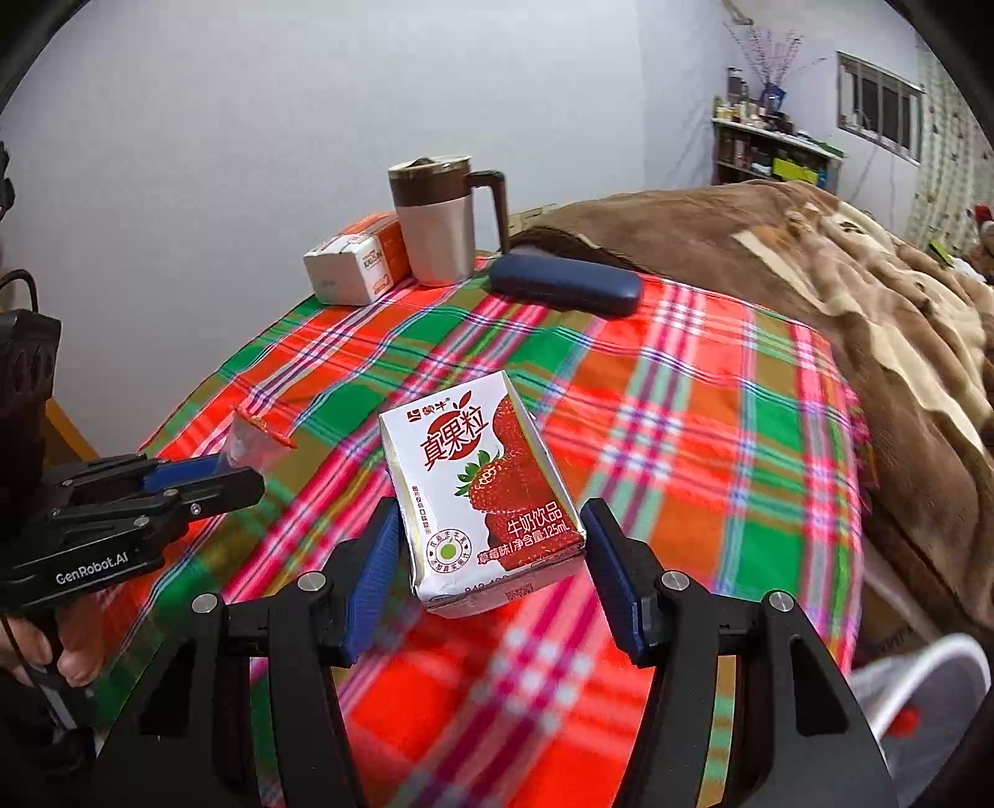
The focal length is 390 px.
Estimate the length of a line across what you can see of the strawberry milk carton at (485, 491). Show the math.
Actual span ≈ 4.8 cm
Endpoints: (404, 523), (554, 465)
Span in pixels = √((554 - 404)² + (523 - 465)²) = 161 px
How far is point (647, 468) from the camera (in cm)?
21.3
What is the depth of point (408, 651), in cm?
15.8
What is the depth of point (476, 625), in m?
0.165
